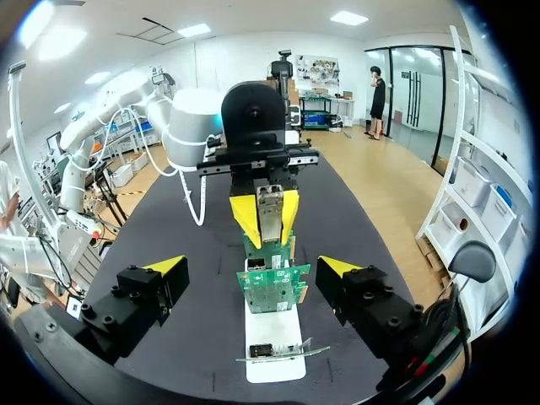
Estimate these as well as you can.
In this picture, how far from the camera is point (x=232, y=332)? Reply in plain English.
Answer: From the viewpoint of this photo, point (x=232, y=332) is 20.8 cm away.
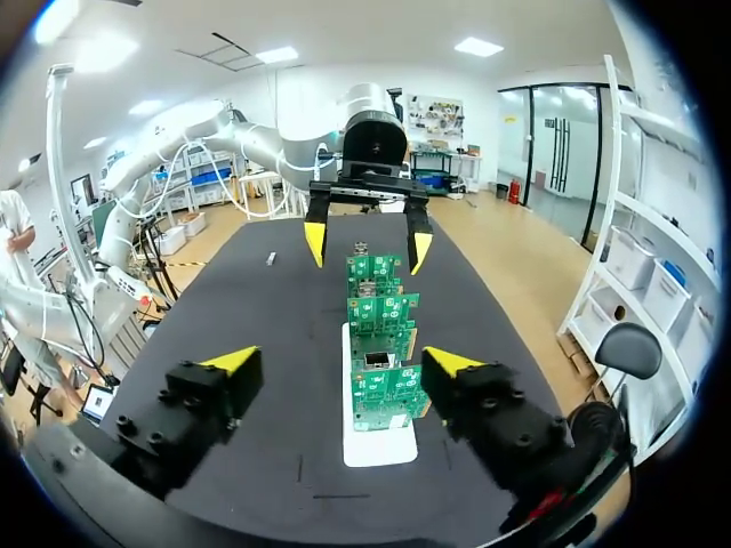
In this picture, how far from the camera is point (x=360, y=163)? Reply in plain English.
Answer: From the viewpoint of this photo, point (x=360, y=163) is 25.2 cm away.
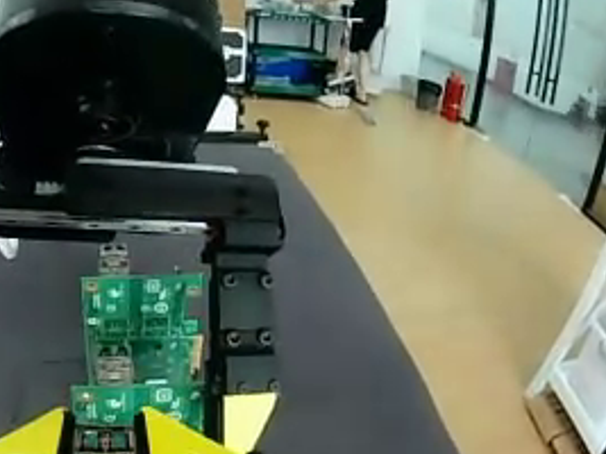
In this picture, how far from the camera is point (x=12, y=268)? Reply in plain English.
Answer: From the viewpoint of this photo, point (x=12, y=268) is 43.3 cm away.
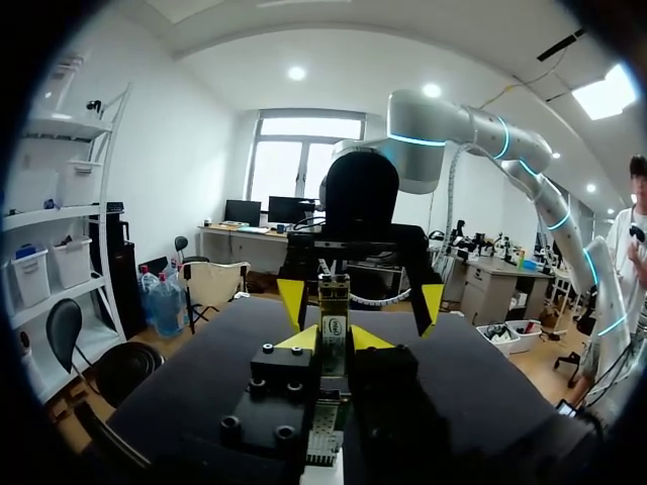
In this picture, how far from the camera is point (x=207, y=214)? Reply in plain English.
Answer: From the viewpoint of this photo, point (x=207, y=214) is 257.5 cm away.
